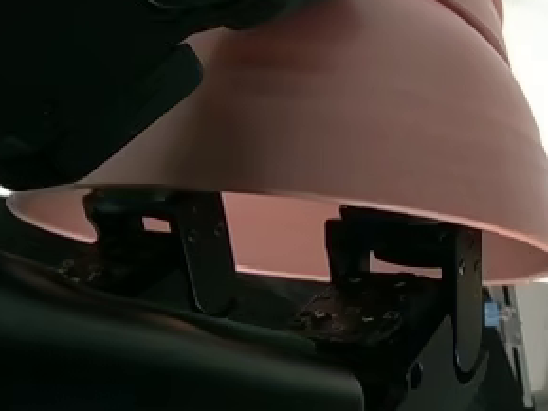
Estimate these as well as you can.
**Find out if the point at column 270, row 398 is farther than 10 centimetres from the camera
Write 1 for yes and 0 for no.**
0

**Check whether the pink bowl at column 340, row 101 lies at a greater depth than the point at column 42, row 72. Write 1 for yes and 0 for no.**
1

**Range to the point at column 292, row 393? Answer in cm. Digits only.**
7.9

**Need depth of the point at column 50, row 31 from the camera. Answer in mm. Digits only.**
83

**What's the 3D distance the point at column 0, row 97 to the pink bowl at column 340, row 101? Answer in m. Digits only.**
0.056

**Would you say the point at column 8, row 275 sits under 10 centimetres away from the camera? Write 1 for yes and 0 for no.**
1

